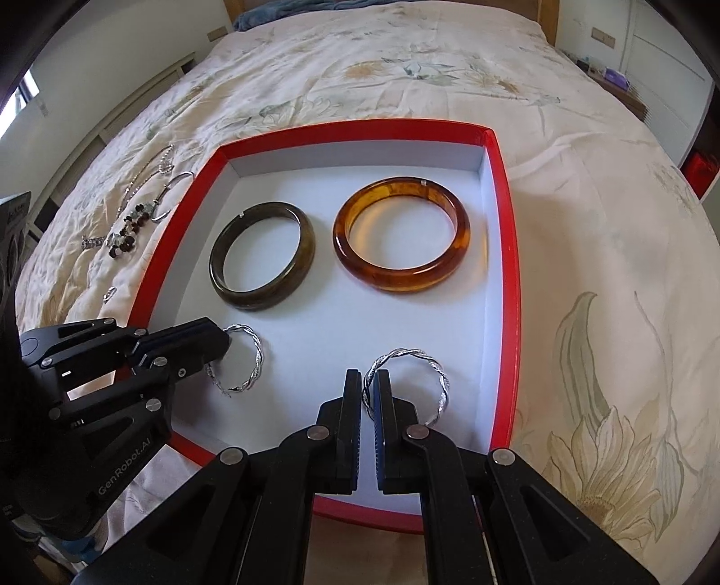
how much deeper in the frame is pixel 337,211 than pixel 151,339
That's about 5.6 cm.
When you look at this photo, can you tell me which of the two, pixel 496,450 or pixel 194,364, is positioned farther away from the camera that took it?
Pixel 194,364.
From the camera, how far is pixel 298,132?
16.3 cm or so.
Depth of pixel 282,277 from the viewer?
The depth is 14.7 cm.
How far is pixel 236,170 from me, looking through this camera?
Roughly 19.8 cm from the viewpoint.
